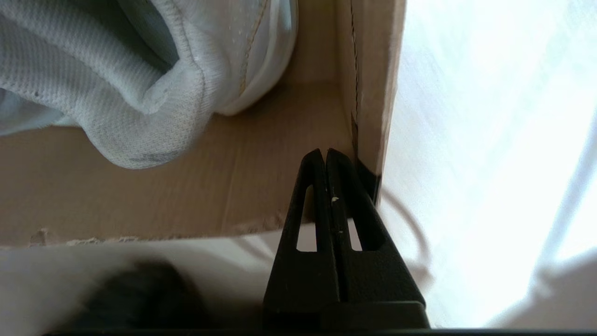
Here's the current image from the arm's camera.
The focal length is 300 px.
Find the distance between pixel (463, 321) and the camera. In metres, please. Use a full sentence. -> Judging by eye, pixel (463, 321) is 0.428m from the camera.
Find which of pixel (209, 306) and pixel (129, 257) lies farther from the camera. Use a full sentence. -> Comparing pixel (209, 306) with pixel (129, 257), the object at greater depth is pixel (209, 306).
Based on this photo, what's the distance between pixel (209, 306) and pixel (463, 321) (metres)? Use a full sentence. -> Taking depth into account, pixel (209, 306) and pixel (463, 321) are 0.357m apart.
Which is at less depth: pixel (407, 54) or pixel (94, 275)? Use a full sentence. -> Of pixel (94, 275) and pixel (407, 54), the one nearer the lens is pixel (407, 54).
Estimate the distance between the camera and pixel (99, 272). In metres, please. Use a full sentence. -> Pixel (99, 272) lies at roughly 0.353m from the camera.
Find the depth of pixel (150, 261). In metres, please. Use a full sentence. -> From the lens, pixel (150, 261) is about 0.335m away.
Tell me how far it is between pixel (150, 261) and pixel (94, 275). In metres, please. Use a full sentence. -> The real-world distance between pixel (150, 261) and pixel (94, 275) is approximately 0.084m.
